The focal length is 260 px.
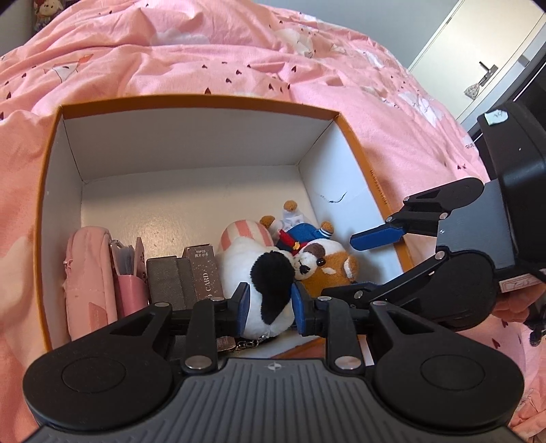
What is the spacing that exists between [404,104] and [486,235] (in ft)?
2.47

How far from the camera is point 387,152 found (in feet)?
1.07

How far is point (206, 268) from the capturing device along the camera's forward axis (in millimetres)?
199

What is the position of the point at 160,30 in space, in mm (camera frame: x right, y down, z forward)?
(-253, -440, 396)

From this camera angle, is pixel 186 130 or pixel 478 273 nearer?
pixel 478 273

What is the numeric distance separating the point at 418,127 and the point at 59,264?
60.4cm

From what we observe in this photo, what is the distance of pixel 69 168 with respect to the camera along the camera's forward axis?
0.578 feet

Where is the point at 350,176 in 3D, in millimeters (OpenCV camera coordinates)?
(88, -60, 281)

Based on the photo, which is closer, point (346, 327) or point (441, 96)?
point (346, 327)

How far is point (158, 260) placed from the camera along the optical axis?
168 millimetres

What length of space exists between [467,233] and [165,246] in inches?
10.34

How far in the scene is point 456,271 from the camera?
0.12 meters

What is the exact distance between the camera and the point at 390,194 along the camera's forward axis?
30.2 cm

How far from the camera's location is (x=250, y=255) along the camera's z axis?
202 millimetres

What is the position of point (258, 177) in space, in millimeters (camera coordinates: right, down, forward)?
(-20, -67, 330)

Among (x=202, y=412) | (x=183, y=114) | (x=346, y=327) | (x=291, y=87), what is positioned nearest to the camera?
(x=202, y=412)

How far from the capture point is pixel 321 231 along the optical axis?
0.26 m

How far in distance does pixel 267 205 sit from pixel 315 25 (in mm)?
1023

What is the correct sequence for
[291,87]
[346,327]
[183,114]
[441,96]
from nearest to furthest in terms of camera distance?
[346,327]
[183,114]
[291,87]
[441,96]

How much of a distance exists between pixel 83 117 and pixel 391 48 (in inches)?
100.84

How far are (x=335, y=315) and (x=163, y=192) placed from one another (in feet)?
0.81

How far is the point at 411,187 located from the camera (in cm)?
29.2
